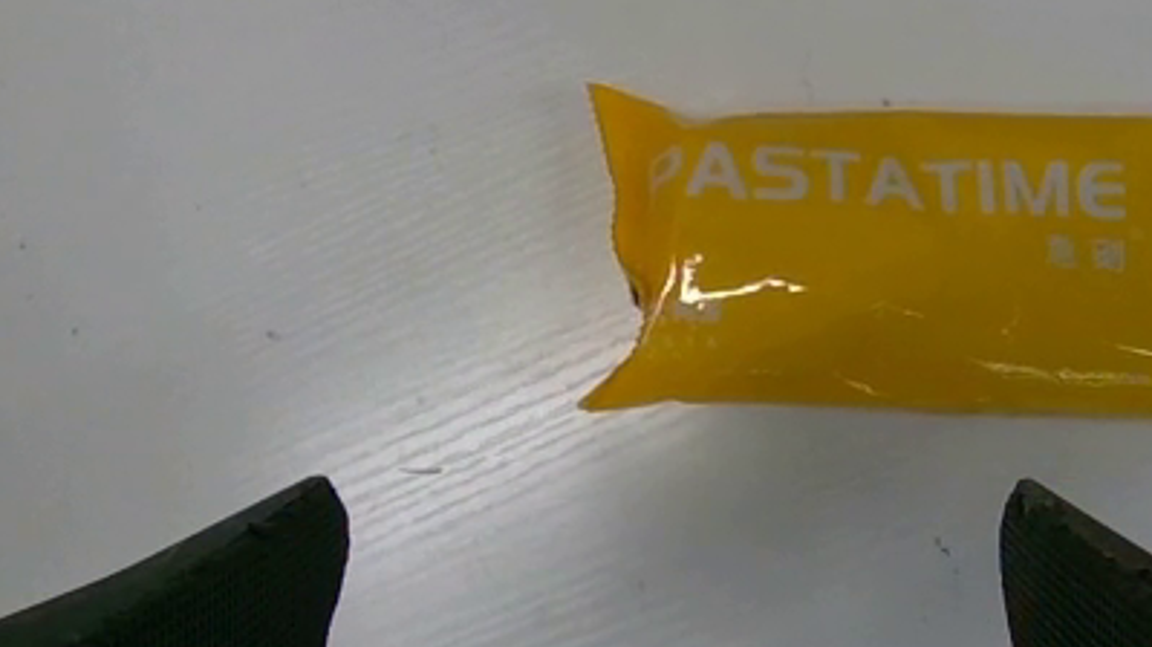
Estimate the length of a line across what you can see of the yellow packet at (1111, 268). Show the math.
Actual span ≈ 7.9 cm
Opposite edges: (1109, 415), (1115, 118)
Span in the image = √((1115 − 1109)² + (415 − 118)²) = 297 px
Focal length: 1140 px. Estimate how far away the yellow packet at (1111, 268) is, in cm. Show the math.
Distance = focal length × actual span ÷ span in the image = 1140 × 7.9 ÷ 297 = 30.3 cm
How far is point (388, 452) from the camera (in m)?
0.32
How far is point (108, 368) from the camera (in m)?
0.32
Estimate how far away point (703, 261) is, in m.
0.28
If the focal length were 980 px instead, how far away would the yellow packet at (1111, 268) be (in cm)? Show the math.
Distance = focal length × actual span ÷ span in the image = 980 × 7.9 ÷ 297 = 26.1 cm
